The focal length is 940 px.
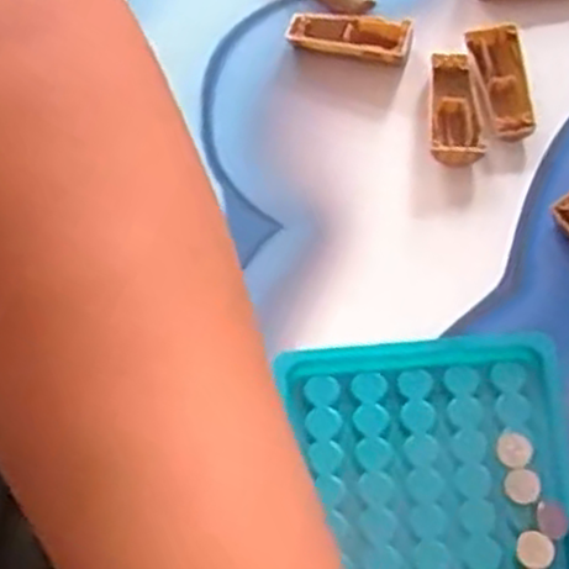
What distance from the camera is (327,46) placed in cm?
37.9

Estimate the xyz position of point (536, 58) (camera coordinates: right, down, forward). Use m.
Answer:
(0.102, -0.091, 0.372)

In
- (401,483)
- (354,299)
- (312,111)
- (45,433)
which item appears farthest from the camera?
(312,111)

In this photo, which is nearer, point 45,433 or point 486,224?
point 45,433

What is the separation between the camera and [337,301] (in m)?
0.330

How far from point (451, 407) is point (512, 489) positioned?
0.034m

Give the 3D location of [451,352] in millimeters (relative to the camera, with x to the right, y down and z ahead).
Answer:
(57, 23, 317)

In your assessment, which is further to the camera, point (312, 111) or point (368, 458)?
point (312, 111)

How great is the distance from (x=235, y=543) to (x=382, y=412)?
0.423ft

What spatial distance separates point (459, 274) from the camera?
330 millimetres

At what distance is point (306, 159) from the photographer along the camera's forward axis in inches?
14.39

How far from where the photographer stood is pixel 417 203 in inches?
13.70

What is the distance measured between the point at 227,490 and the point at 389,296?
0.480ft

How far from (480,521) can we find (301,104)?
0.591 ft

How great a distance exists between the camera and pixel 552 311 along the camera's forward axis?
321mm

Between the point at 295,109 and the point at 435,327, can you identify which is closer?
the point at 435,327

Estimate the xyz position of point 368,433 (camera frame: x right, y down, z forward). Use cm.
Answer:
(2.8, 4.9, 30.8)

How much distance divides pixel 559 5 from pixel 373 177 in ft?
0.376

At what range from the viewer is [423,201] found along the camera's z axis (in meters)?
0.349

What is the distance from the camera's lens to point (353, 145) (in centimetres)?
36.5

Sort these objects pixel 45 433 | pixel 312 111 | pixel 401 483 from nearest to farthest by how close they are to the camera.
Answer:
pixel 45 433 → pixel 401 483 → pixel 312 111

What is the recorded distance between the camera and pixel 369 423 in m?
0.310

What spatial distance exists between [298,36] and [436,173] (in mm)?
84
